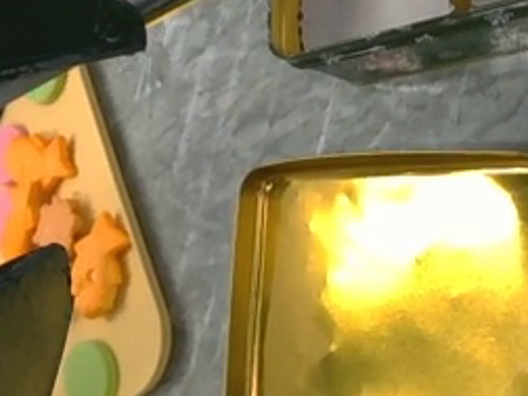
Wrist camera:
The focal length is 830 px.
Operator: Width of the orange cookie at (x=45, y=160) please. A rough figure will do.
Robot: About 36 mm, judging by the image.
